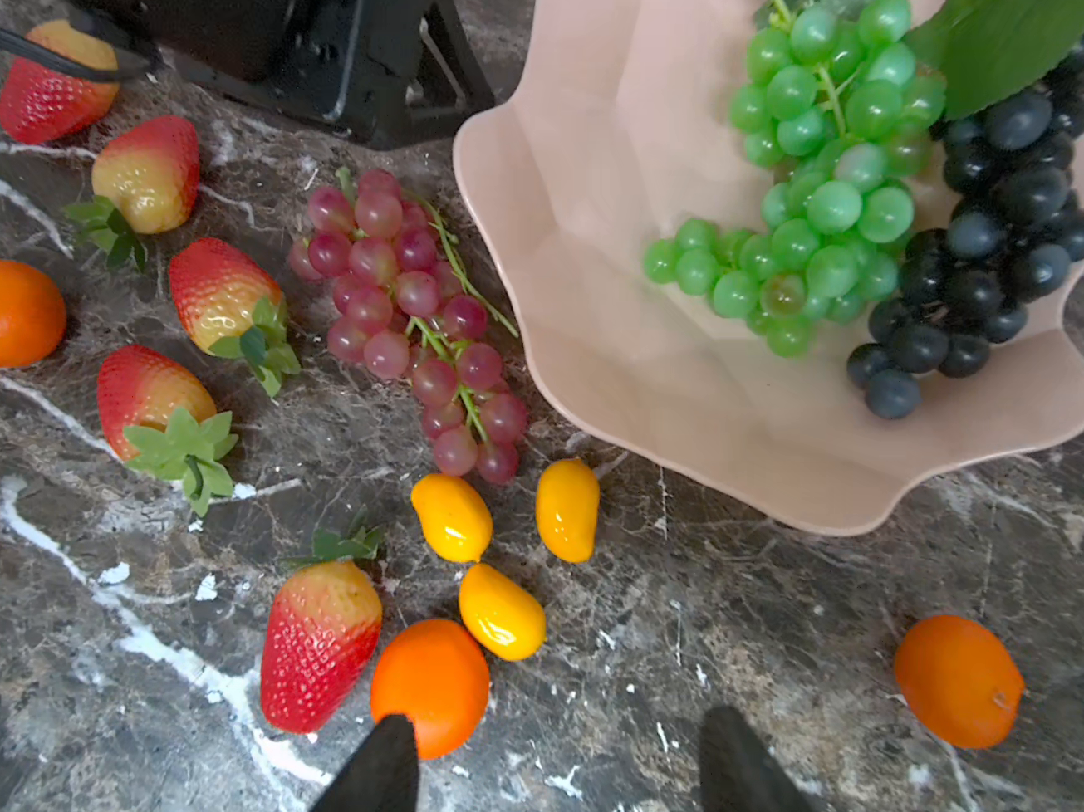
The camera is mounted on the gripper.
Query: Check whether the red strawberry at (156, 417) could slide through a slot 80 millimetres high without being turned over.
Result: Yes
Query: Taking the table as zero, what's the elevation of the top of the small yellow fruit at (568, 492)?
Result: 21 millimetres
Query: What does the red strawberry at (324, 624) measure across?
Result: 38 millimetres
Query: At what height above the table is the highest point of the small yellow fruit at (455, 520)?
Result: 20 millimetres
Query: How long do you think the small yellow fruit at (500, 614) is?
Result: 38 millimetres
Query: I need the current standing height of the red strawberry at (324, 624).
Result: 32 millimetres
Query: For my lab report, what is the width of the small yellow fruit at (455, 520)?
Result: 27 millimetres
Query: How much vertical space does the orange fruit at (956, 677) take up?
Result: 32 millimetres
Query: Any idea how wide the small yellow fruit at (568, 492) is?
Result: 25 millimetres
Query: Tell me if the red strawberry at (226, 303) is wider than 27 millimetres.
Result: Yes
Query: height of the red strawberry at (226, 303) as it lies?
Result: 34 millimetres
